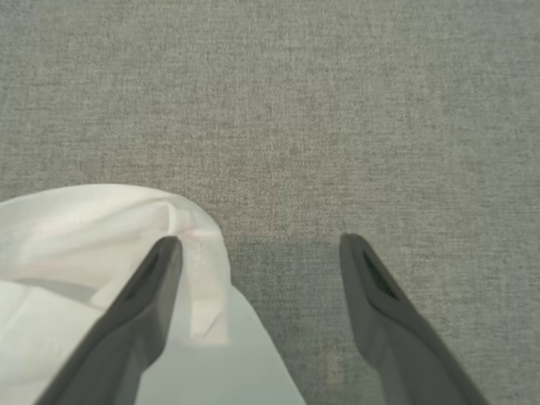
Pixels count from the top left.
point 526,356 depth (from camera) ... 5.2 inches.
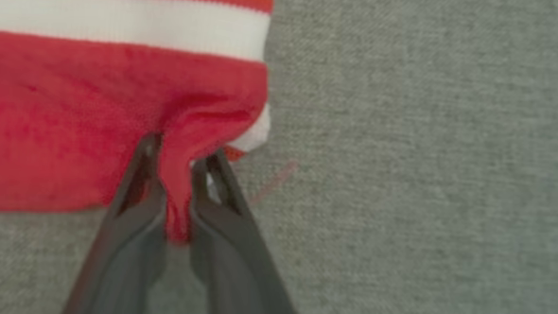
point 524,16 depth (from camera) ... 5.0 inches.
